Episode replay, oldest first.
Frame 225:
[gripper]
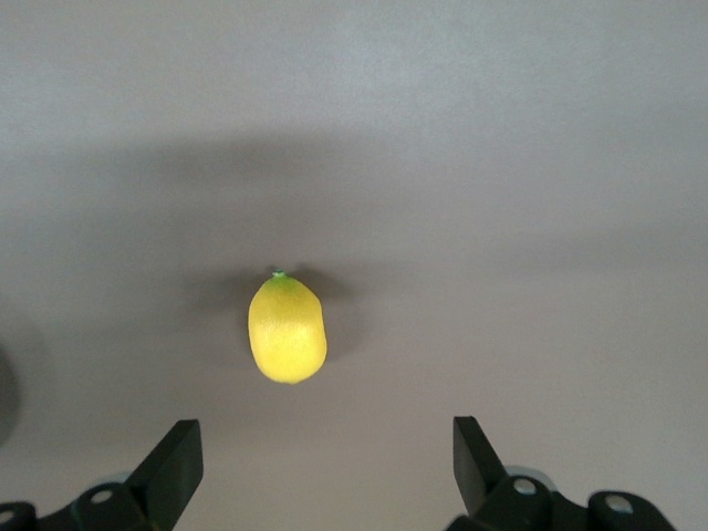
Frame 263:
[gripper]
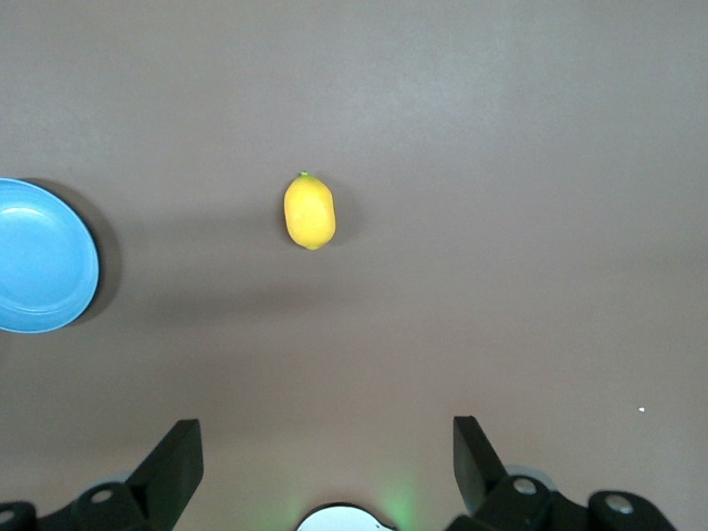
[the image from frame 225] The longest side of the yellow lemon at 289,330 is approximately 8.9 cm.
